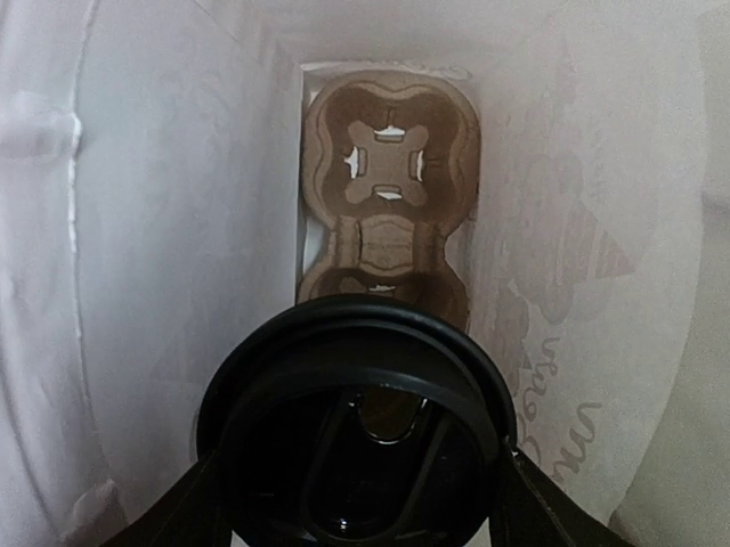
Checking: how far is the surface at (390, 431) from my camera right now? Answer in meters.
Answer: About 0.09 m.
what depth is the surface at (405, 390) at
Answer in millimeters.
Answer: About 77 mm.
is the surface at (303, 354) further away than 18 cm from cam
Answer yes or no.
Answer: No.
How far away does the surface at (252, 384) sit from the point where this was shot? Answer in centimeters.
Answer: About 8 cm.
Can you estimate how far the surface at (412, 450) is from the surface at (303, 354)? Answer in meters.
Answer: About 0.03 m.
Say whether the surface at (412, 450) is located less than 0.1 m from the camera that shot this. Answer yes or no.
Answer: Yes.
